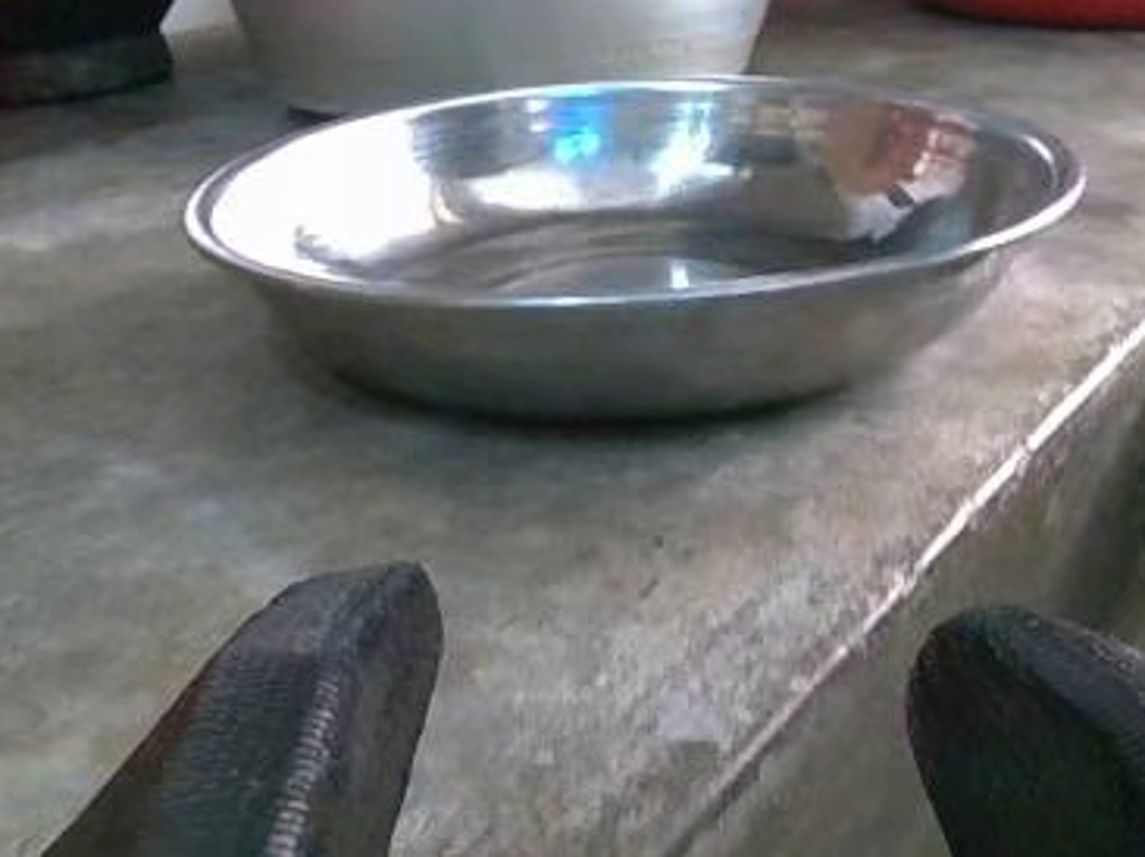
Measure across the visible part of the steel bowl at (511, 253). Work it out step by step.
Real size ≈ 12.5 cm
Edge pixels: (227, 262), (1025, 238)
Apparent size = sqrt((1025 - 227)^2 + (262 - 238)^2) = 798 px
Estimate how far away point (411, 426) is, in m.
0.215
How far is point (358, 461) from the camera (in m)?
0.205
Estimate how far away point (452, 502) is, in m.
0.191
